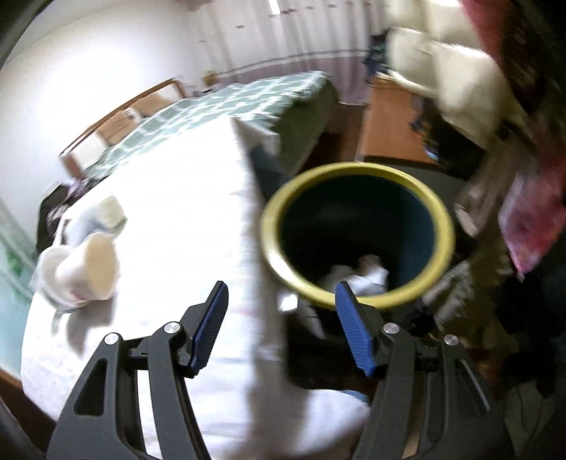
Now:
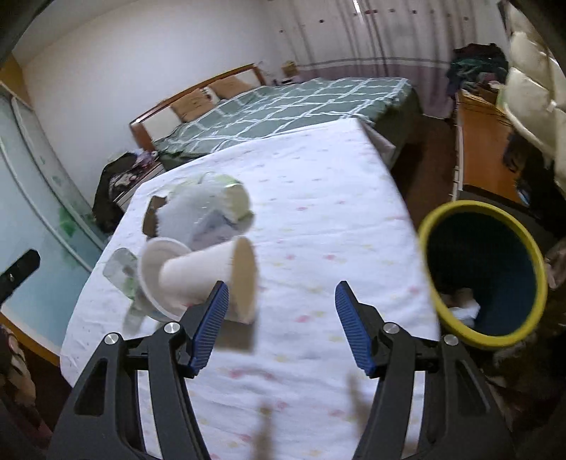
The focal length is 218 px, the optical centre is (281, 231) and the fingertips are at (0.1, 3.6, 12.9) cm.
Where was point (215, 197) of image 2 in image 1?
[94, 208]
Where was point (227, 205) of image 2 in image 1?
[104, 214]
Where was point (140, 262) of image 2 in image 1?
[41, 269]
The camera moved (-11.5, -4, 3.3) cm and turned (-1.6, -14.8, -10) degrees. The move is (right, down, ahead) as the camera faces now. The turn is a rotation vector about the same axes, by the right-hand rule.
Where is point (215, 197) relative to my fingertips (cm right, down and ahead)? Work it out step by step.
Same point in image 1: (94, 208)
Lens distortion: too large to triangulate
Estimated depth ≈ 25.5 cm
Right of the camera ≈ -8.0 cm
Down from the camera ≈ -4.1 cm
Offset = (right, down, depth) - fingertips = (-8.0, -4.1, 25.5) - (0.1, 3.6, 12.9) = (-8.1, -7.7, 12.6) cm
Would closing now pinch that exact spot? no
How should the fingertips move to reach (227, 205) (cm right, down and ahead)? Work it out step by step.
Same point in image 1: (104, 214)
Lens distortion: too large to triangulate
Estimated depth ≈ 25.9 cm
Right of the camera = (x - centre x) * depth / focal length = (227 - 281) * 25.9 / 218 = -6.4 cm
Down from the camera = (y - centre y) * depth / focal length = (205 - 231) * 25.9 / 218 = -3.1 cm
Offset = (right, down, depth) - fingertips = (-6.4, -3.1, 25.9) - (0.1, 3.6, 12.9) = (-6.5, -6.7, 13.0) cm
Would closing now pinch that exact spot? no
